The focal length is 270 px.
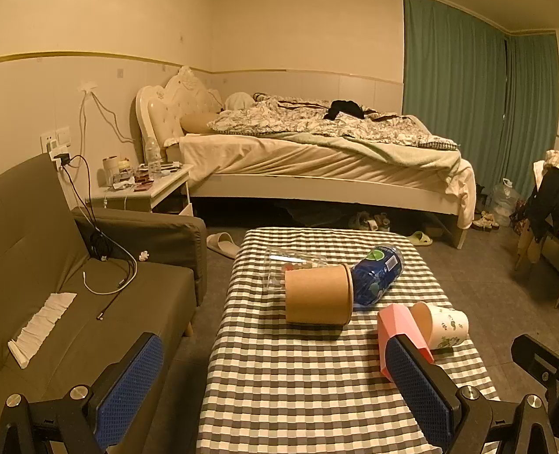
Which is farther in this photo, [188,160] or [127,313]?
[188,160]

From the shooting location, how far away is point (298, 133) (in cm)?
147.5

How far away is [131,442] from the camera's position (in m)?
0.36

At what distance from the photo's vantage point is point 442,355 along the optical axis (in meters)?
0.30

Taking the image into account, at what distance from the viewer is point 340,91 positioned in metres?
2.57

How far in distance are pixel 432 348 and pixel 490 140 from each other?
3.62 m

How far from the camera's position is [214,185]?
1.52 m

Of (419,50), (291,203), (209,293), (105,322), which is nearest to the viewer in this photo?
(105,322)

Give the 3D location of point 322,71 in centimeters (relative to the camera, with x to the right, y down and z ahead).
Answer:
(45.1, -166.6, 249.1)

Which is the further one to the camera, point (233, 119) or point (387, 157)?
point (233, 119)

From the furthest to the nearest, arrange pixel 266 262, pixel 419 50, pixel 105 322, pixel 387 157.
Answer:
pixel 419 50
pixel 387 157
pixel 105 322
pixel 266 262

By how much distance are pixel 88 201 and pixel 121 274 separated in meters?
0.52

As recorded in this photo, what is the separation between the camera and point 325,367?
0.30 metres

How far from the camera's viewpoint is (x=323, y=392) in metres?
0.27

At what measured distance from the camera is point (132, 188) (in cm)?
104.1

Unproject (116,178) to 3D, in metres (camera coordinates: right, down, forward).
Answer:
(-0.729, -0.240, 1.041)

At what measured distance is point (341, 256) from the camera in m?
0.53

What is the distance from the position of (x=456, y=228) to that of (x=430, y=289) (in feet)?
4.88

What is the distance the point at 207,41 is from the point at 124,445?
3.13m

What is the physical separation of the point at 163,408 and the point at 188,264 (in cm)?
48.7

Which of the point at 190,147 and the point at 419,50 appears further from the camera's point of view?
the point at 419,50

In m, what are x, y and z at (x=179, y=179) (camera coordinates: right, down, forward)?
(-0.511, -0.254, 1.310)

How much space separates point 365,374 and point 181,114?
1.92 m
